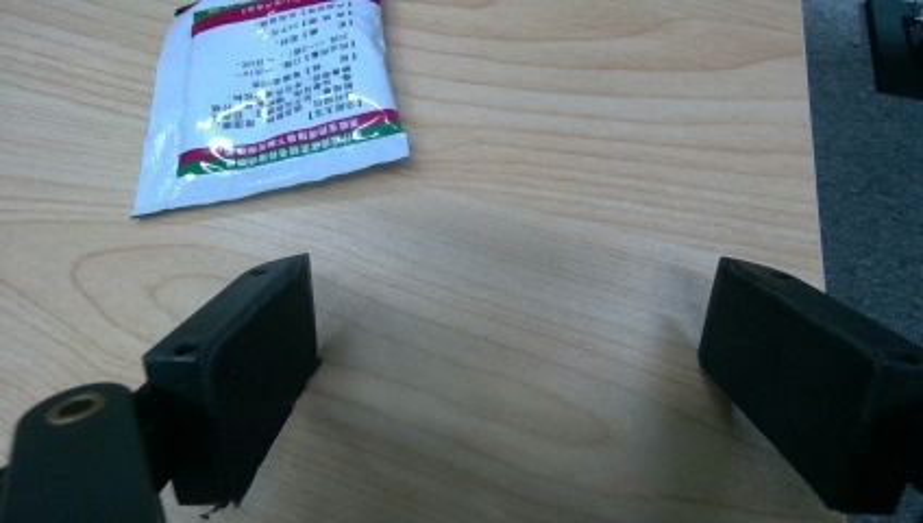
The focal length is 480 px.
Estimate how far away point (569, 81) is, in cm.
13.9
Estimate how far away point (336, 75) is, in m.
0.126
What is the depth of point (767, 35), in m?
0.148
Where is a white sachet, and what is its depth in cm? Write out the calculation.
Pixel: (277, 92)
Edges: (150, 112), (386, 69)
Apparent size = √((386 - 150)² + (112 - 69)²) = 240 px
Physical size ≈ 6.7 cm
Distance from the camera = focal length · physical size / apparent size = 480 · 6.7 / 240 = 13.4 cm
